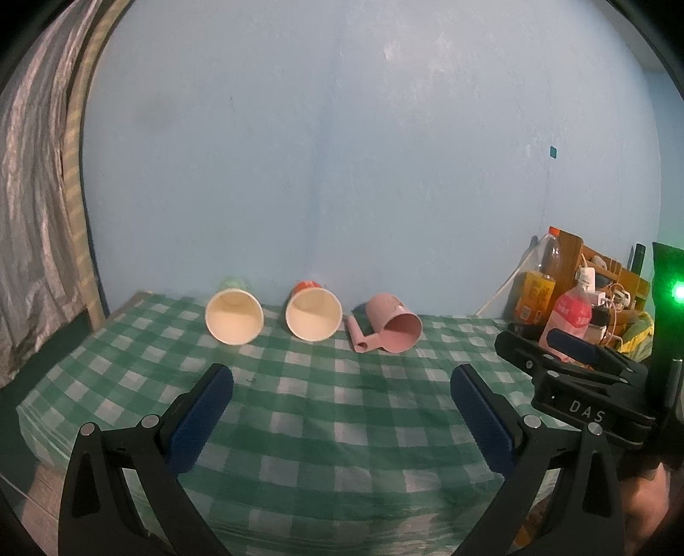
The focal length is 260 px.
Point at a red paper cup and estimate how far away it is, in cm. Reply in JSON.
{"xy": [313, 313], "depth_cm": 46.0}
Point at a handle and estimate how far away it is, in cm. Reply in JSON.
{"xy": [355, 333], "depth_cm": 42.3}
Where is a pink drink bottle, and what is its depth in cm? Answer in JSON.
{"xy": [564, 319], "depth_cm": 38.2}
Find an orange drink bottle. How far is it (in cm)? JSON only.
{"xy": [537, 287], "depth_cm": 49.8}
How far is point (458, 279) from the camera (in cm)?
54.2
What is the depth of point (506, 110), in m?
0.395
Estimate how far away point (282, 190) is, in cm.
43.0
